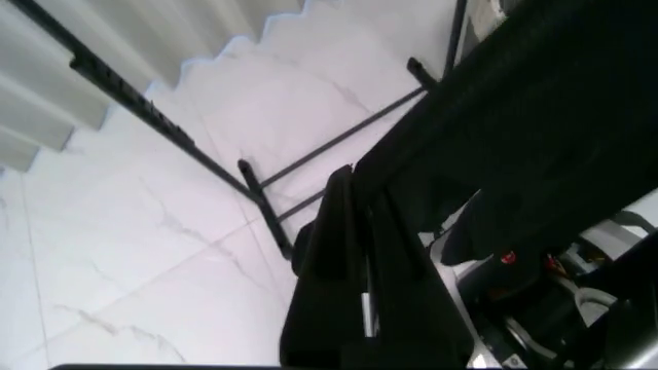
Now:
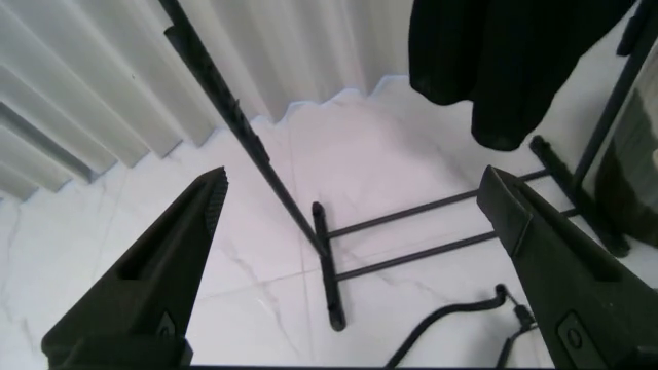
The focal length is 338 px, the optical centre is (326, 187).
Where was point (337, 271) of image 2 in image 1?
[277, 214]
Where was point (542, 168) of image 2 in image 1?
[418, 85]
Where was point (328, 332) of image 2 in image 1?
[284, 264]
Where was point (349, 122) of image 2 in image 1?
[247, 73]
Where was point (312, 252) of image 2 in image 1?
[250, 204]
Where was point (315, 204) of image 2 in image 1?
[239, 161]
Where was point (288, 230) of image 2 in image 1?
[222, 191]
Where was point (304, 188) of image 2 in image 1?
[225, 149]
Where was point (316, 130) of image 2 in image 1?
[217, 87]
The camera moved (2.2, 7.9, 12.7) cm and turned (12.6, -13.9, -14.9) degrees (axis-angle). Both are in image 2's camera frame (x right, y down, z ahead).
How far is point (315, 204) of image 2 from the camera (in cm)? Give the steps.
Same point in image 1: (239, 161)
Lens distortion: small
Without the rotation = (239, 161) rotated by (-12.6, 13.9, 14.9) degrees = (322, 224)
Shift in y = 224 - 204 = 20 px
Pixels from centre = 224 - 187 = 37 px
Depth = (focal length · move down - pixels from centre · move ahead) / shift = (338 · 7.9 - 37 · 12.7) / 20 = (2670.2 - 469.9) / 20 = 2200.3 / 20 = 110.0 cm
